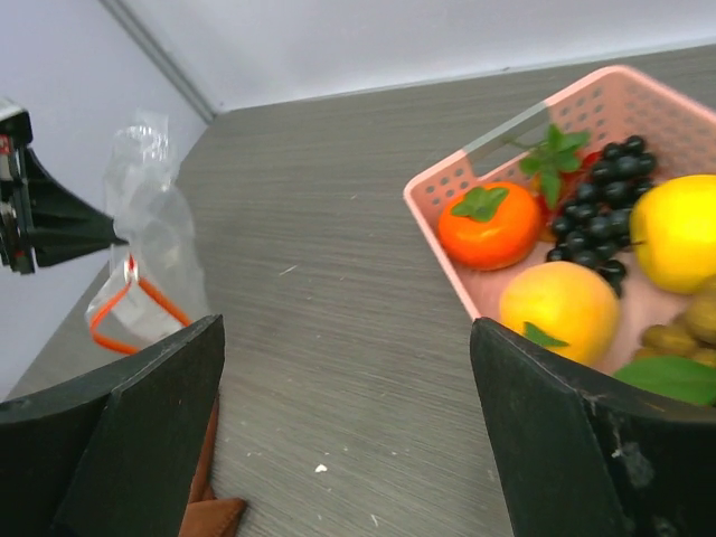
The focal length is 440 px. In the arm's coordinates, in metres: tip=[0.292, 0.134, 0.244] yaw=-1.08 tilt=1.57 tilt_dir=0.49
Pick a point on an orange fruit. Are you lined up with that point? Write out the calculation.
Orange fruit: pixel (488, 228)
Going straight down, the gripper lands at: (492, 488)
Offset right in the picture ≈ 0.047 m
Offset up in the picture ≈ 0.175 m
Picture right, in the arm's axes = (cos(yaw), sin(yaw)) = (cos(-1.08), sin(-1.08)) = (0.471, -0.882)
Picture up, in the arm's axes = (-sin(yaw), cos(yaw)) = (0.882, 0.471)
Move = offset right × picture right + offset up × picture up = 0.047 × (0.471, -0.882) + 0.175 × (0.882, 0.471) = (0.176, 0.041) m
Goal = tip + move = (0.292, 0.134) + (0.176, 0.041) = (0.468, 0.175) m
Distance to move = √(0.176² + 0.041²) = 0.181 m
Lined up (within 0.02 m)? 0.181 ≥ 0.02, so no
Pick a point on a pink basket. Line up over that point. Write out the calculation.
Pink basket: pixel (618, 103)
Going straight down, the gripper lands at: (492, 488)
Offset right in the picture ≈ 0.177 m
Offset up in the picture ≈ 0.263 m
Picture right, in the arm's axes = (cos(yaw), sin(yaw)) = (cos(-1.08), sin(-1.08)) = (0.471, -0.882)
Picture up, in the arm's axes = (-sin(yaw), cos(yaw)) = (0.882, 0.471)
Move = offset right × picture right + offset up × picture up = 0.177 × (0.471, -0.882) + 0.263 × (0.882, 0.471) = (0.315, -0.032) m
Goal = tip + move = (0.292, 0.134) + (0.315, -0.032) = (0.607, 0.102) m
Distance to move = √(0.315² + (-0.032)²) = 0.317 m
Lined up already (within 0.02 m)? 0.317 ≥ 0.02, so no
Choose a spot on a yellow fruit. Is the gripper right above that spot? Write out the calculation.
Yellow fruit: pixel (557, 301)
Going straight down, the gripper lands at: (492, 488)
Offset right in the picture ≈ 0.077 m
Offset up in the picture ≈ 0.084 m
Picture right, in the arm's axes = (cos(yaw), sin(yaw)) = (cos(-1.08), sin(-1.08)) = (0.471, -0.882)
Picture up, in the arm's axes = (-sin(yaw), cos(yaw)) = (0.882, 0.471)
Move = offset right × picture right + offset up × picture up = 0.077 × (0.471, -0.882) + 0.084 × (0.882, 0.471) = (0.110, -0.028) m
Goal = tip + move = (0.292, 0.134) + (0.110, -0.028) = (0.402, 0.106) m
Distance to move = √(0.110² + (-0.028)²) = 0.114 m
Lined up (within 0.02 m)? 0.114 ≥ 0.02, so no
